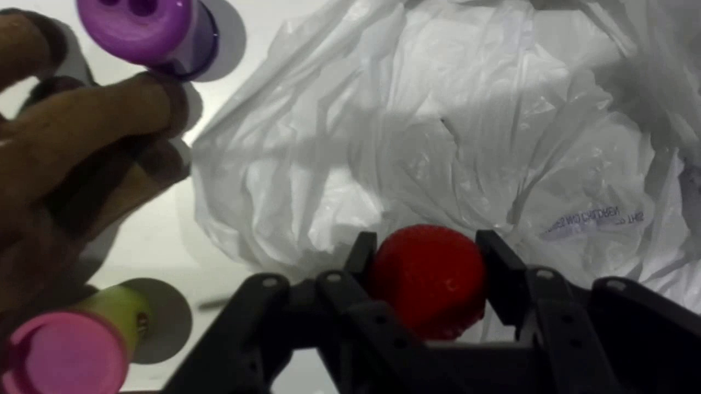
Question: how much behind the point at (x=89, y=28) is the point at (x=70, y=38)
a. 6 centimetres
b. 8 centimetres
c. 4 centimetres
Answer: a

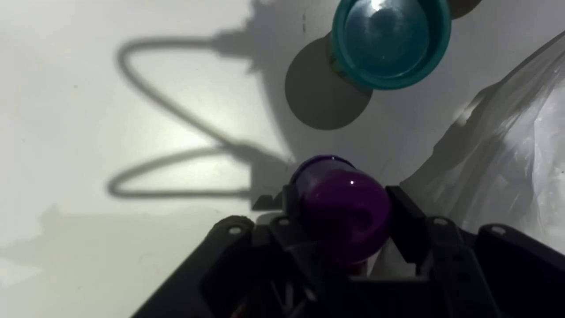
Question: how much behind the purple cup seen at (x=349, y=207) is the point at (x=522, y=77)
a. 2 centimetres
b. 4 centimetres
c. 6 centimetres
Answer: c

